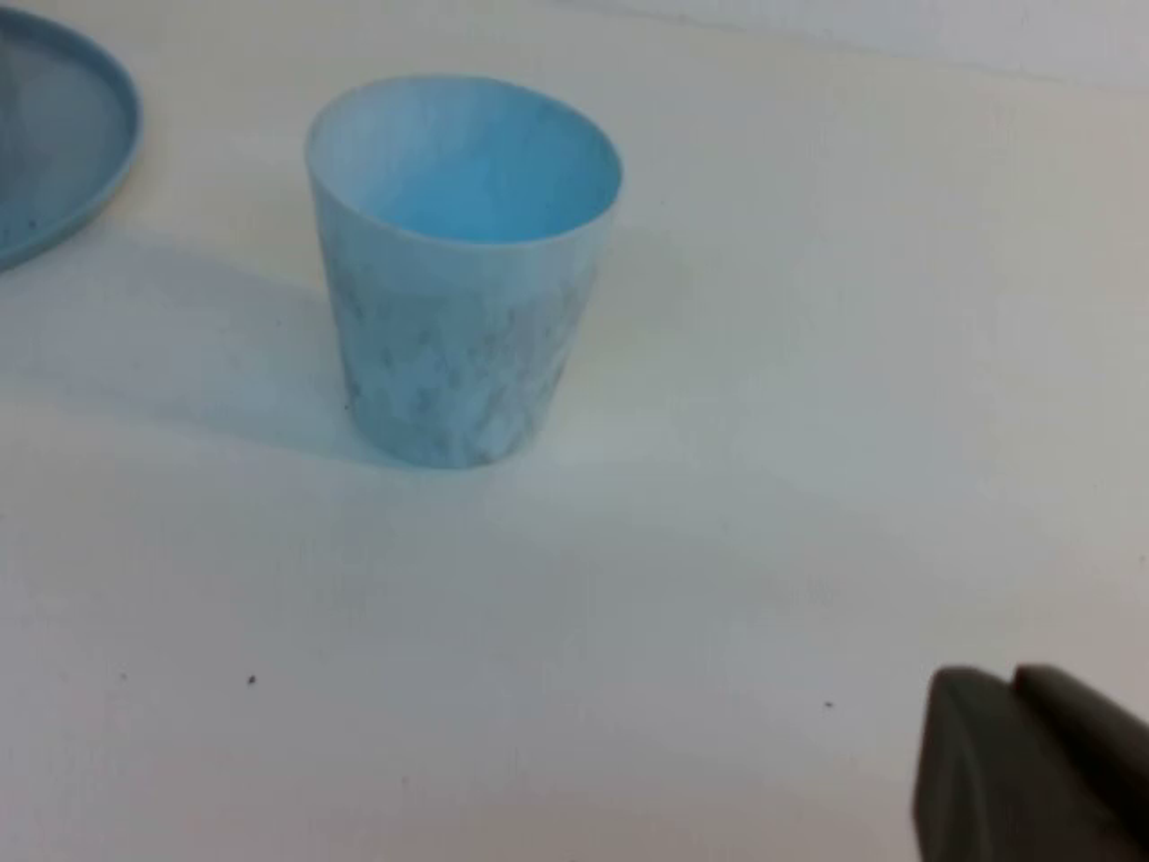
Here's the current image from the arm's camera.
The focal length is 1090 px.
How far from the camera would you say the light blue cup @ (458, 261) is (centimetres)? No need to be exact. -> It's roughly 24 cm from the lens.
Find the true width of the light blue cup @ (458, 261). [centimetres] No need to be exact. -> I'd estimate 7 cm.
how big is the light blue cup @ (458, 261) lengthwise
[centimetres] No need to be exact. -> Around 10 cm, longest side.
